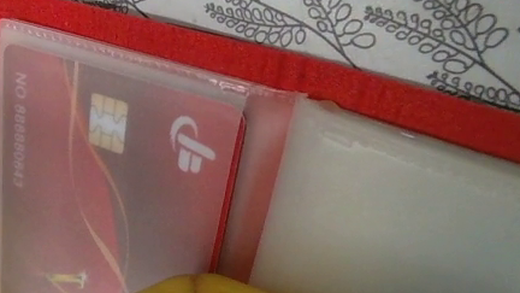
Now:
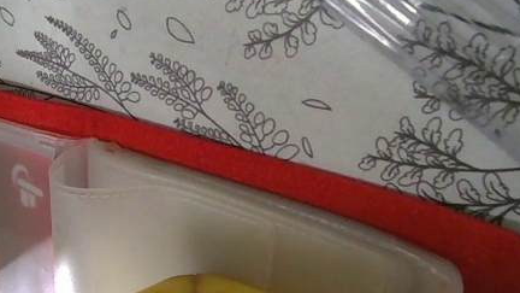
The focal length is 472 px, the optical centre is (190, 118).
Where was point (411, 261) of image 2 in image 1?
out of view
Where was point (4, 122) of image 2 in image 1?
[163, 67]
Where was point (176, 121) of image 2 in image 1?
[432, 75]
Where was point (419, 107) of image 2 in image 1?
out of view
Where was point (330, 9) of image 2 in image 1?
out of view
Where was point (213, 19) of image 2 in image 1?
out of view
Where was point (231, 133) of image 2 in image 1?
out of view
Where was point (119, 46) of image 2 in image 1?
out of view
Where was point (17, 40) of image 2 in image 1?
out of view
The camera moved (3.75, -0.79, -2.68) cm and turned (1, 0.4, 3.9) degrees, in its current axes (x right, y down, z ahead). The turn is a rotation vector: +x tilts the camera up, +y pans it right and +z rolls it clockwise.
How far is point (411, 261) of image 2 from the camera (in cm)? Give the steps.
Match in image 1: out of view, so can't triangulate
Estimated depth: about 7.5 cm
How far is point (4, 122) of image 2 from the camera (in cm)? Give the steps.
Match in image 1: (163, 67)
Lens distortion: small
With the camera's turn undone = (163, 67) rotated by (-1, -0.4, -3.9) degrees = (157, 77)
Parallax in x = 157 - 4 = 153 px
Pixels from centre = 157 - 190 = -33 px
Depth = (focal length * move right - pixels from centre * move ahead) / parallax = (472 * 3.75 - (-33) * (-2.68)) / 153 = (1770 - 88.44) / 153 = 1681.56 / 153 = 11.0 cm
